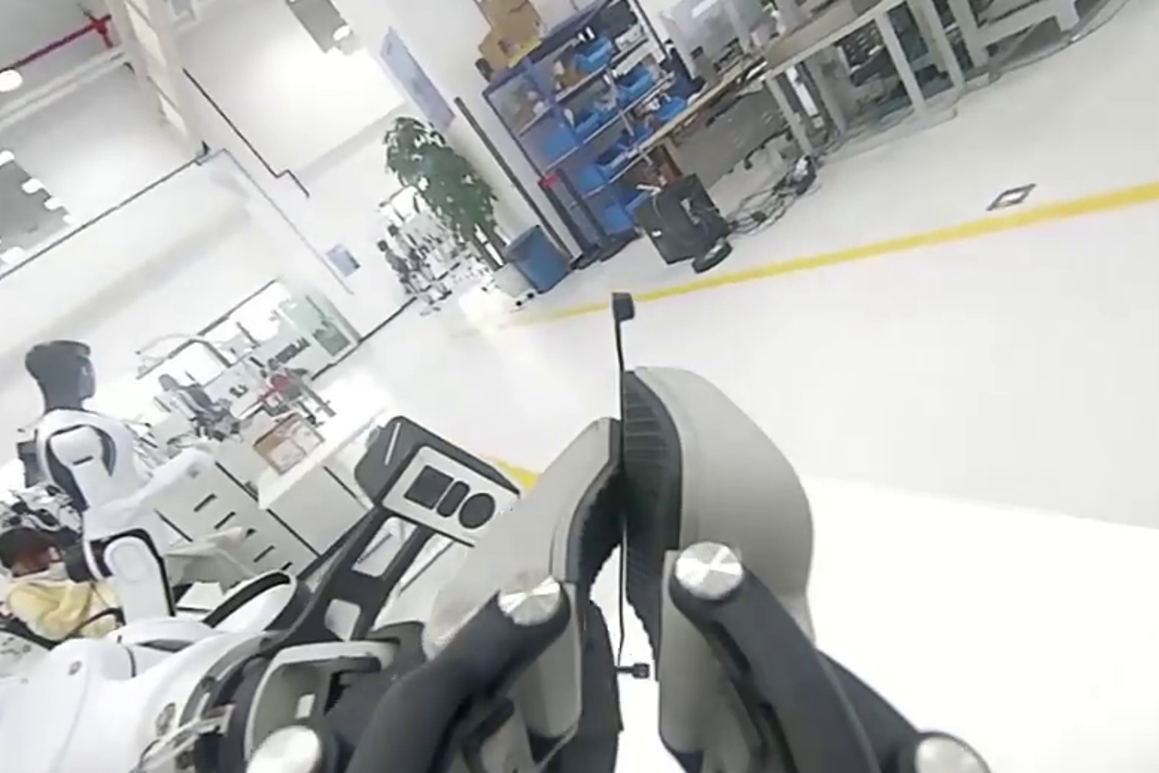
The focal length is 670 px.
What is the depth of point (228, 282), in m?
6.028
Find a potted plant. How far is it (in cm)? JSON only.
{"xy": [423, 160], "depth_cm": 508.5}
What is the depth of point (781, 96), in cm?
382.7
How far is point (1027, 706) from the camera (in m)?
0.351
